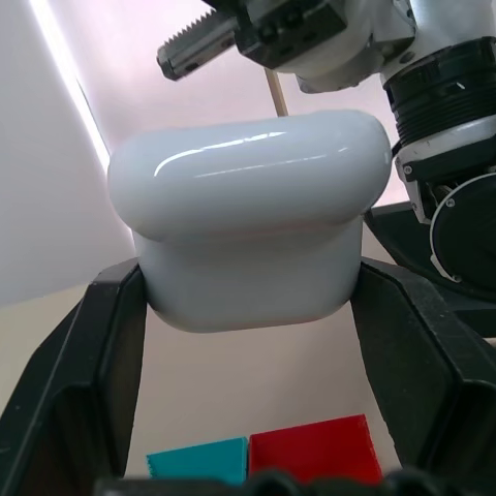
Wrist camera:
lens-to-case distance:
7.1 cm
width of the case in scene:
4.5 cm
